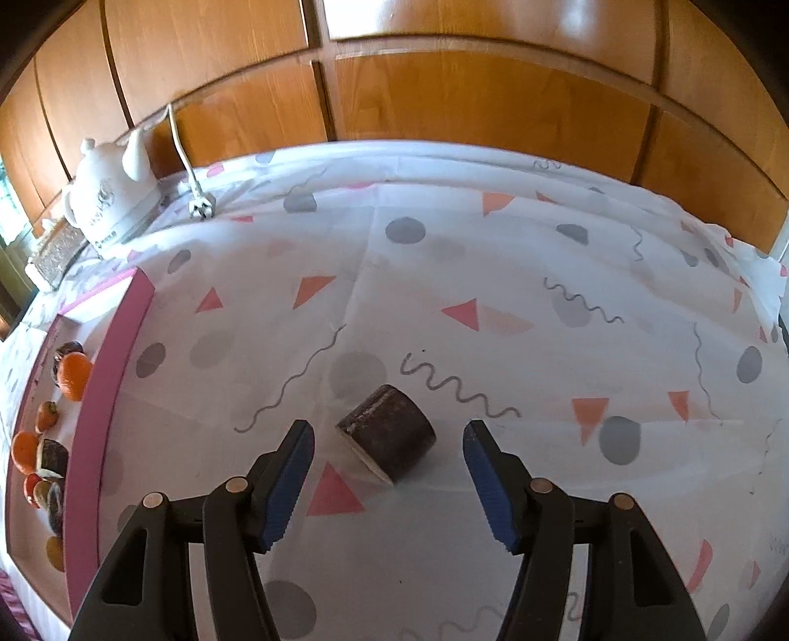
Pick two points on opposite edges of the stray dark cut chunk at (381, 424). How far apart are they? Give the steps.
True size ≈ 3.4 cm
Edge pixels: (362, 401), (416, 465)
Size in the image = √((416 - 362)² + (465 - 401)²) = 84 px
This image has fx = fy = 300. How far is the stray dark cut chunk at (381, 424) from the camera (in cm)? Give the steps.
Distance from the camera = focal length × true size / size in the image = 300 × 3.4 / 84 = 12.1 cm
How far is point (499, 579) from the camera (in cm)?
9.6
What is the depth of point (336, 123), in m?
0.294
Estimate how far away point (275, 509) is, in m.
0.070
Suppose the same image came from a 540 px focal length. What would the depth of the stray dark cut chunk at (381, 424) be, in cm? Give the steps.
Distance from the camera = focal length × true size / size in the image = 540 × 3.4 / 84 = 21.9 cm
